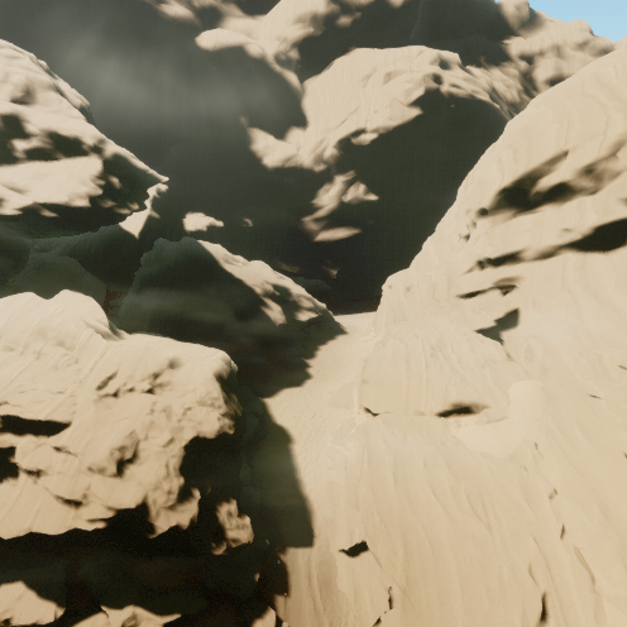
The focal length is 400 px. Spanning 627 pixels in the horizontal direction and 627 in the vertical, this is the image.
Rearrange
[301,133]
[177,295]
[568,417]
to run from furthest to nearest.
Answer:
[301,133]
[177,295]
[568,417]

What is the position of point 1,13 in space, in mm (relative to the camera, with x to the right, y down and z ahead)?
(-51215, -48948, 67021)

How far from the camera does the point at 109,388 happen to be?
60.8ft

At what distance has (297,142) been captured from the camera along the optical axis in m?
72.9

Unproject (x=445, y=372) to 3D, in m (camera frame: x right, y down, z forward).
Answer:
(8.03, 3.69, 25.10)

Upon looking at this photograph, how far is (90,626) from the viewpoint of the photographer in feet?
43.4

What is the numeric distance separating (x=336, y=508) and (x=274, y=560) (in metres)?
4.46

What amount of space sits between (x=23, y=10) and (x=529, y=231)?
281 feet

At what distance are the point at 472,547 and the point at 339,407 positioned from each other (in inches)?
591

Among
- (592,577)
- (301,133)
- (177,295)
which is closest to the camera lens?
(592,577)

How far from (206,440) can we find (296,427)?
31.6 feet

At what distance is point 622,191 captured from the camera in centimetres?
2508

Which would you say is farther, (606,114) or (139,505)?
(606,114)

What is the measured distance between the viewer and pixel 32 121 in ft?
106

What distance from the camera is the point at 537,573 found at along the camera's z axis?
567 inches

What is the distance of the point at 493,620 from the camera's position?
13.3 m

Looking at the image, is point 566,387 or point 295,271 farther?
point 295,271

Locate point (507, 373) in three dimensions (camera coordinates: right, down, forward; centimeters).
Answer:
(1195, 381, 2558)

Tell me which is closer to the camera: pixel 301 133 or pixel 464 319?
pixel 464 319

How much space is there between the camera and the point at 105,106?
7259 centimetres

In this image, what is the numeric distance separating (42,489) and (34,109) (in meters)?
32.7

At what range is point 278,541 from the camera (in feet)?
60.7

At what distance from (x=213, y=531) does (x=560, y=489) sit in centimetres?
1467
